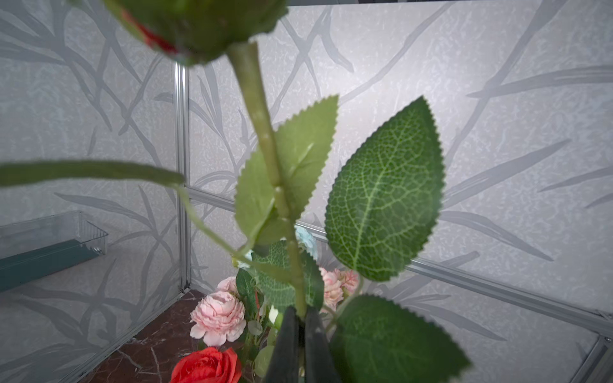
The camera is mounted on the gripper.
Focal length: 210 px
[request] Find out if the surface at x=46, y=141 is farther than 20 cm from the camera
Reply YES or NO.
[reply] YES
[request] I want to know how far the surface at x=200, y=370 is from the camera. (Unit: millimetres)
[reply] 255 mm
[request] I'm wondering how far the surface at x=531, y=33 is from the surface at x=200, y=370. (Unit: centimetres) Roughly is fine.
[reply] 76 cm
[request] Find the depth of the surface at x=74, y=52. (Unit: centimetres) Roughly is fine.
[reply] 49 cm
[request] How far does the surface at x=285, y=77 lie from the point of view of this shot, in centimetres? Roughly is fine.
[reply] 61 cm
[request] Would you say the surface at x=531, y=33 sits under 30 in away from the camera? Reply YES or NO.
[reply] YES
